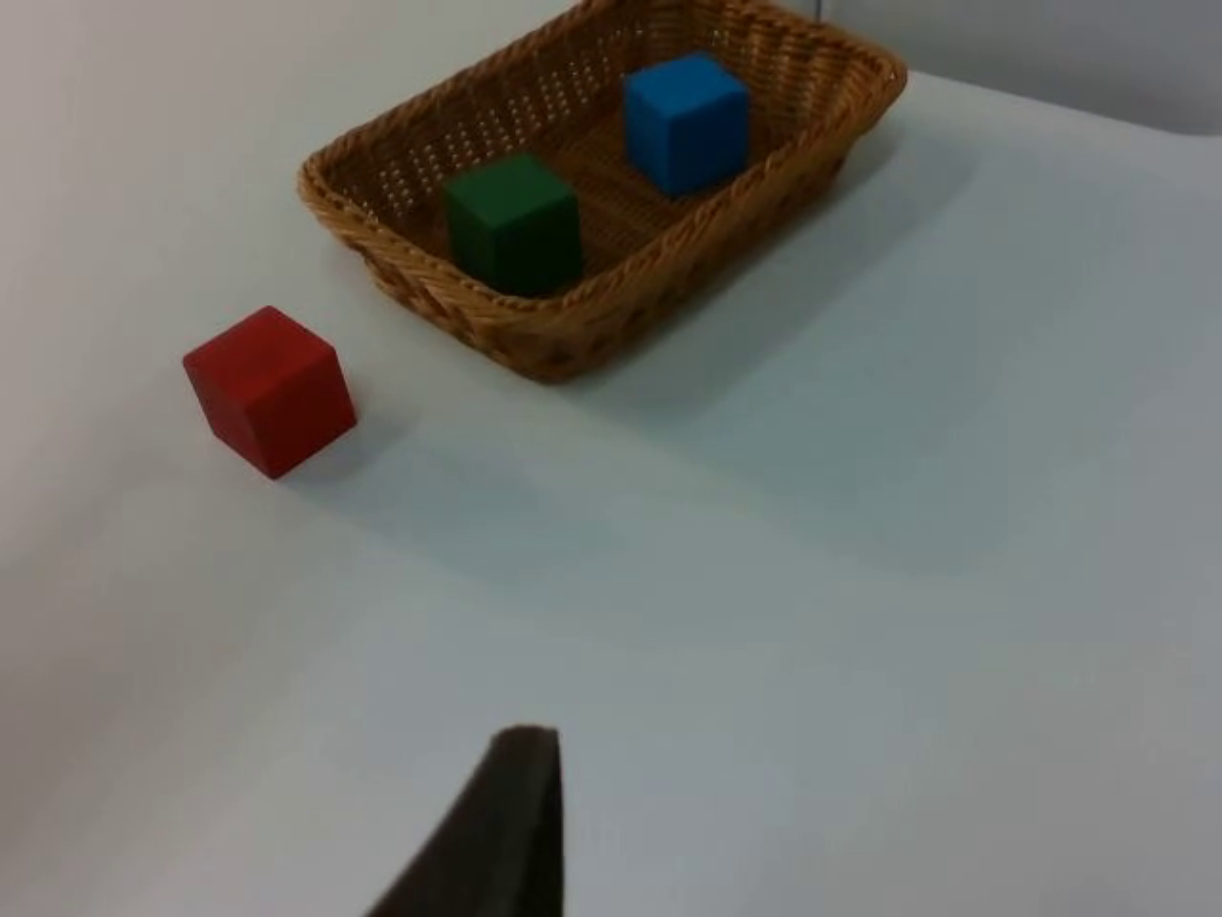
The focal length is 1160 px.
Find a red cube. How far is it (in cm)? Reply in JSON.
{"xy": [270, 392], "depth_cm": 50.6}
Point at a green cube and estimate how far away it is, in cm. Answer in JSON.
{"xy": [512, 224], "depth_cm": 55.0}
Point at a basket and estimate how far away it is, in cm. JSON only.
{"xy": [556, 342], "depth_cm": 52.9}
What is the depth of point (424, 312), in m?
0.591
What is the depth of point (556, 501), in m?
0.517
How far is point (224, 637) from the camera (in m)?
0.478
